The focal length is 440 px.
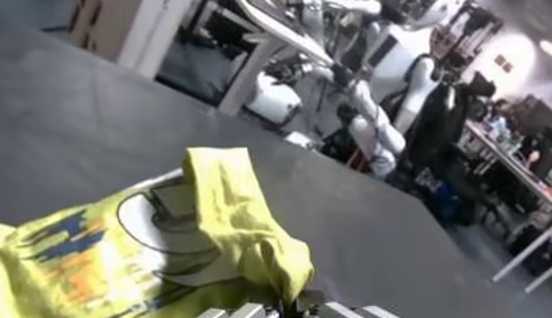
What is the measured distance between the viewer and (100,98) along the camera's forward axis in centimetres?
42.9

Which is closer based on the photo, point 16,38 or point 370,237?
point 16,38

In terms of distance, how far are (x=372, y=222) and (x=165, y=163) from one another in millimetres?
332

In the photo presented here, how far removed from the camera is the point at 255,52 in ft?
5.192

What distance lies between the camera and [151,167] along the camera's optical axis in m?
0.398

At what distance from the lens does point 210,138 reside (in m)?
0.512

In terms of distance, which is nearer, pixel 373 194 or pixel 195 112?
pixel 195 112

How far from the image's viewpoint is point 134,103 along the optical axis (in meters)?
0.460

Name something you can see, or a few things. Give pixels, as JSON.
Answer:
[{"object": "printed graphic", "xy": [128, 234]}]

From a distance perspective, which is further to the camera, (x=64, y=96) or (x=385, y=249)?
(x=385, y=249)

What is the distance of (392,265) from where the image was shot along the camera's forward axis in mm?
563

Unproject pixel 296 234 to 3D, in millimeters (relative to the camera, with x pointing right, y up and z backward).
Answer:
(21, -81, -465)

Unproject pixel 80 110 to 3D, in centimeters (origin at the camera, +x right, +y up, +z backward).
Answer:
(-17.5, 4.3, -39.4)

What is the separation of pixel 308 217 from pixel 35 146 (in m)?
0.297

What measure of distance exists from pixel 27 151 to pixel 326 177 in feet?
1.379

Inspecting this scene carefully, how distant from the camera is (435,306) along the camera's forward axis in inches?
21.72

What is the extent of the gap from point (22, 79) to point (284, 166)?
12.30 inches

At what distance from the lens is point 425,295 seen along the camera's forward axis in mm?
559
